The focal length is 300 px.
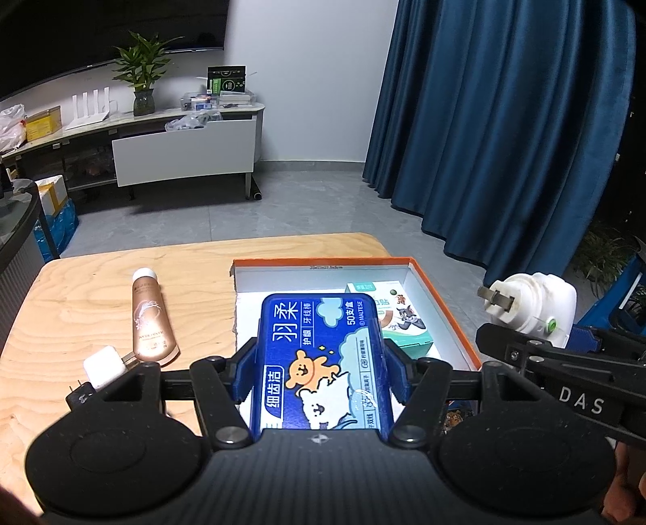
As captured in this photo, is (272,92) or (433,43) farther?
(272,92)

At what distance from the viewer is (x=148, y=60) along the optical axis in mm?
873

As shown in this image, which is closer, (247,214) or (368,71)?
(247,214)

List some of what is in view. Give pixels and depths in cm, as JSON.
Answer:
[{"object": "wooden table", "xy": [101, 291], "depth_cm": 32.1}, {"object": "bronze tube", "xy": [149, 319], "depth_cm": 27.8}, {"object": "blue curtain", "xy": [505, 121], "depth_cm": 83.7}, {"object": "white charger cube", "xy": [103, 366], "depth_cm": 21.6}, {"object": "cartoon-printed carton", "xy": [400, 319], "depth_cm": 31.2}, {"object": "orange-rimmed white box", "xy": [437, 301], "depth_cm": 33.0}]

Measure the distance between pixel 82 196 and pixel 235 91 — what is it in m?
0.958

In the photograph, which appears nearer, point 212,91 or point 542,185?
point 542,185

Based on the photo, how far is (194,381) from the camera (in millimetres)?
84

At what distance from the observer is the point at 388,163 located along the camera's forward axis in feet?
4.938

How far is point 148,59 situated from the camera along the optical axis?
871mm

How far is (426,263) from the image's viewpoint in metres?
1.176

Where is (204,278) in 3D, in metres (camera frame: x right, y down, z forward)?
(-0.153, 0.003, 0.372)

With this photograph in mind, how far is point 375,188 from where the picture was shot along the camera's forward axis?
169.1 centimetres

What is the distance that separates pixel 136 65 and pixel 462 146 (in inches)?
56.95

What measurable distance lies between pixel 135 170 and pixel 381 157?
1260 millimetres

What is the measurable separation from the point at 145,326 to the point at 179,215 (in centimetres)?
108.9

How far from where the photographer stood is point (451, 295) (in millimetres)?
1035

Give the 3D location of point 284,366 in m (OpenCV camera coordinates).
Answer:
(-0.016, 0.038, 0.124)

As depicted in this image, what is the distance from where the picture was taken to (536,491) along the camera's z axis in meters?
0.033
